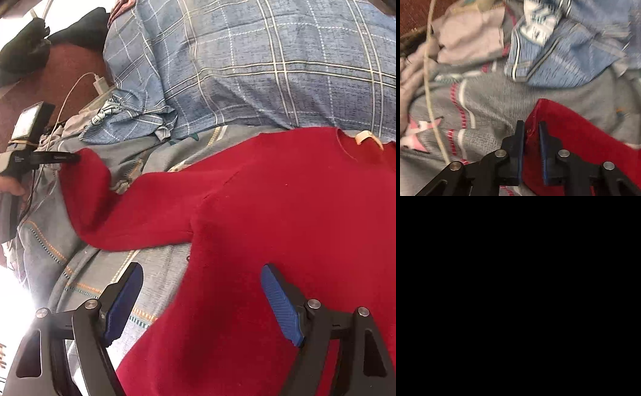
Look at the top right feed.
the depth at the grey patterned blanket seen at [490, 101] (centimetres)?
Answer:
Depth: 12.9 centimetres.
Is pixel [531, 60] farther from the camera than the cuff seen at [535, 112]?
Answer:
yes
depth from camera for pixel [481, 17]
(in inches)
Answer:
It's roughly 6.9 inches from the lens.
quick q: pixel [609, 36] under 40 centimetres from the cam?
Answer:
yes
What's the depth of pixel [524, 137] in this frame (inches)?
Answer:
Approximately 3.8 inches.
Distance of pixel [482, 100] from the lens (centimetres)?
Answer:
Roughly 12.8 centimetres from the viewpoint.
